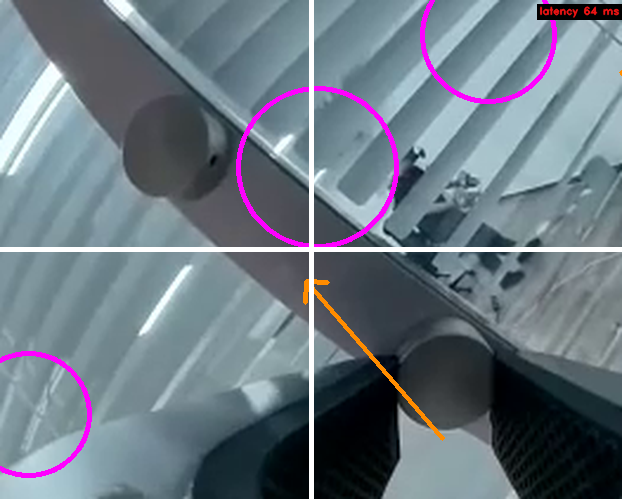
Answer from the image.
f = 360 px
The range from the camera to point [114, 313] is 0.16 m.
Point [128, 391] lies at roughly 0.17 m from the camera.
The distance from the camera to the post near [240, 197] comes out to 0.12 m.
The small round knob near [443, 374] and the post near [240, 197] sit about 0.08 m from each other.
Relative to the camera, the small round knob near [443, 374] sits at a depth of 0.10 m.
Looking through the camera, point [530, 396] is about 0.07 m away.
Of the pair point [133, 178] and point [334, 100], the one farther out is point [334, 100].
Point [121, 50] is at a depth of 0.13 m.
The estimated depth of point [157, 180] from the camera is 0.11 m.
